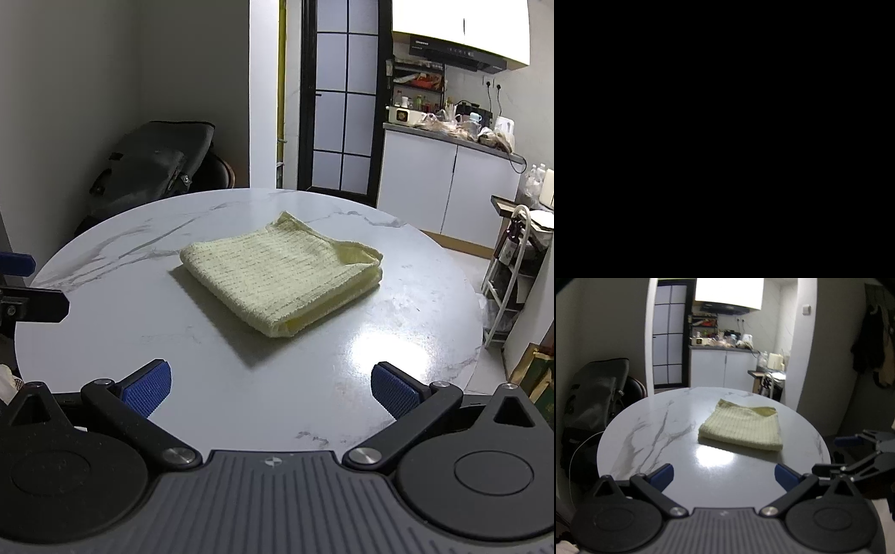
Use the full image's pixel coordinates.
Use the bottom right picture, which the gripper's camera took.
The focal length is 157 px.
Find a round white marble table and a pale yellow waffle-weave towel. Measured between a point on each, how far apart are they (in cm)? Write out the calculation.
Round white marble table: pixel (651, 426), depth ~ 34.7 cm
Pale yellow waffle-weave towel: pixel (740, 426), depth ~ 35.4 cm
Difference in the image plane ~ 20.9 cm
Depth difference = 35.4 - 34.7 = 0.7 cm
Distance = sqrt(difference in the image plane**2 + depth difference**2) = sqrt(20.9**2 + 0.7**2) = 20.9 cm
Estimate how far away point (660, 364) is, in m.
2.340
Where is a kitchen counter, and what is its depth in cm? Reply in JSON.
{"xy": [721, 348], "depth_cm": 195.3}
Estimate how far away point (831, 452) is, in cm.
143.7
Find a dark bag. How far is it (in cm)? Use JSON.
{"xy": [598, 397], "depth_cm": 55.3}
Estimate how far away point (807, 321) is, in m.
0.918
